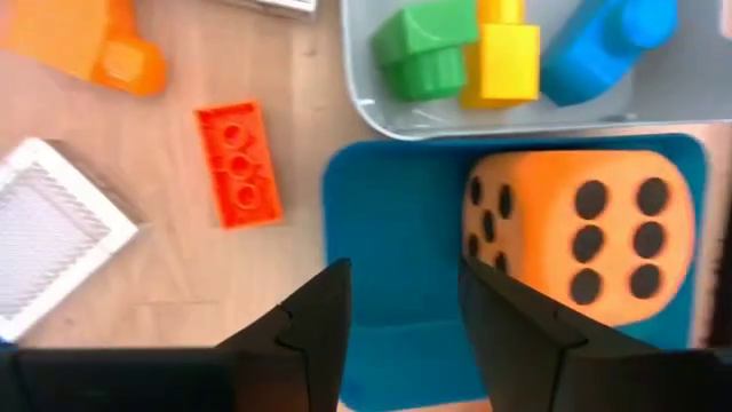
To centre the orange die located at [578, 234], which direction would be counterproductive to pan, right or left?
left
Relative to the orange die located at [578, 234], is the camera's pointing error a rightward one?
no
